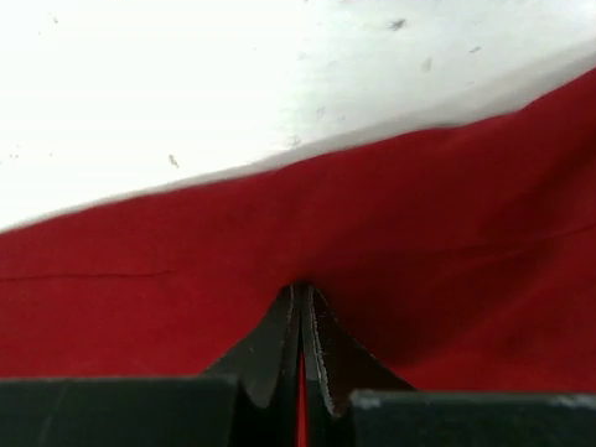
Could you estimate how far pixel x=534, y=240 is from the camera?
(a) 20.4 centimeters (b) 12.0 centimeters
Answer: (b)
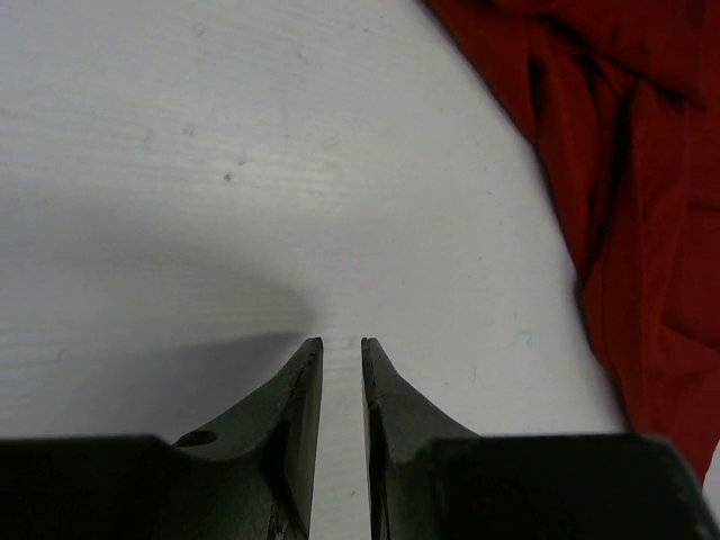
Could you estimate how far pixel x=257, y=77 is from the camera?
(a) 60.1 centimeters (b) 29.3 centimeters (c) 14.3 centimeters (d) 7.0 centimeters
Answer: (c)
